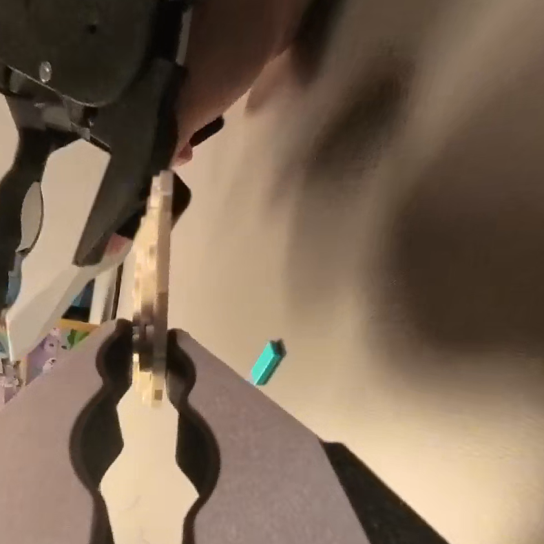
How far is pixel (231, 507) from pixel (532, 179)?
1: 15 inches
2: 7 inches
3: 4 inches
3

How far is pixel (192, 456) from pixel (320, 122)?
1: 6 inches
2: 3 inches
1

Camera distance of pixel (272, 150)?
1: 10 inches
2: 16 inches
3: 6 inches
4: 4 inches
1

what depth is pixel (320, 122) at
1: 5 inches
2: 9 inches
2

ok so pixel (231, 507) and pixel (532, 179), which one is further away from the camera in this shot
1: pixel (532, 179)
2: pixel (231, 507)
1

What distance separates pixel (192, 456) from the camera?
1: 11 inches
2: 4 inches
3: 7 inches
2

